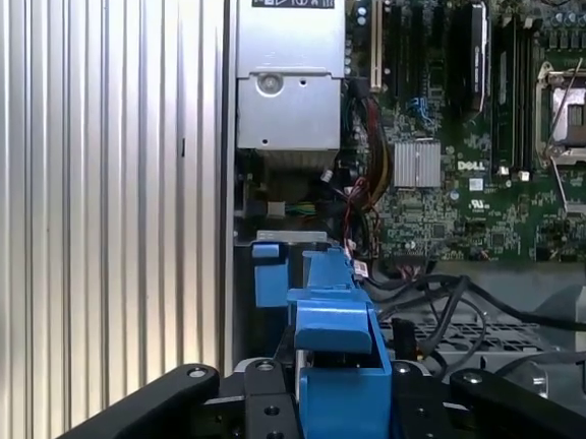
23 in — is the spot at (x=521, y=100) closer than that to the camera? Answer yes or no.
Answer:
Yes
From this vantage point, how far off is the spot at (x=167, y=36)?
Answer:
16.2 in
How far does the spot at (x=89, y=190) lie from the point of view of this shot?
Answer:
16.1 in
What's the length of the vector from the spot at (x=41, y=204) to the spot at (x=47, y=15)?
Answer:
7.7 in
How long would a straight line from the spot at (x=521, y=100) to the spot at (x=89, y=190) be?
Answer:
17.0 in
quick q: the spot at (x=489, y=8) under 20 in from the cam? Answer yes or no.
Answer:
Yes
